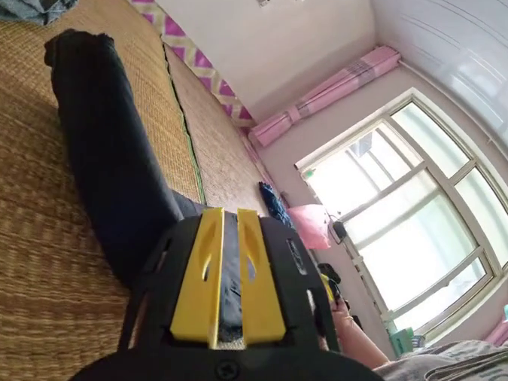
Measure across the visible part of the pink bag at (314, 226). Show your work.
Actual size: about 38.6 cm
Edges: (303, 205), (325, 248)
Size in pixels = sqrt((325 - 303)^2 + (248 - 205)^2) = 48 px
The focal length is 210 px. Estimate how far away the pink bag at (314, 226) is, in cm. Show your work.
Distance = focal length * actual size / size in pixels = 210 * 38.6 / 48 = 168.9 cm
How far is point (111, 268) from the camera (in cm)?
18.5
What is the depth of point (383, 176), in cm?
206.8
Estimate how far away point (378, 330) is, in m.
1.496
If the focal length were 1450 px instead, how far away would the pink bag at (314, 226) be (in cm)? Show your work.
Distance = focal length * actual size / size in pixels = 1450 * 38.6 / 48 = 1166.0 cm
